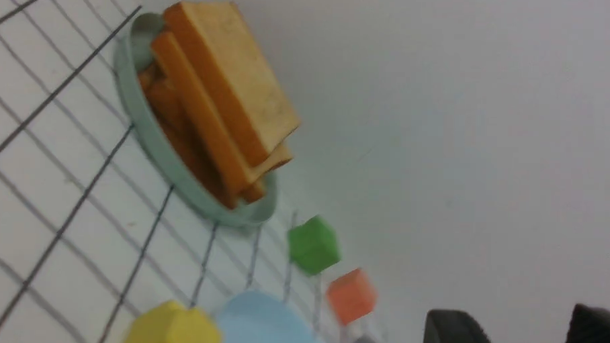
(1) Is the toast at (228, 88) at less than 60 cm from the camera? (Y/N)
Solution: Y
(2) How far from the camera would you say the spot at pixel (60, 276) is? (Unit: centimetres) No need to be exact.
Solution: 28 cm
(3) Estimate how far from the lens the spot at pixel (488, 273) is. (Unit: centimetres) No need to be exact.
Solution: 68 cm
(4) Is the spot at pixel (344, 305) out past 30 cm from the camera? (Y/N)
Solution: Y
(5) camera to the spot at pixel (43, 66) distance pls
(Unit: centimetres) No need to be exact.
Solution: 37 cm
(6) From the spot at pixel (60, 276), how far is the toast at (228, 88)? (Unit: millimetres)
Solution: 180 mm
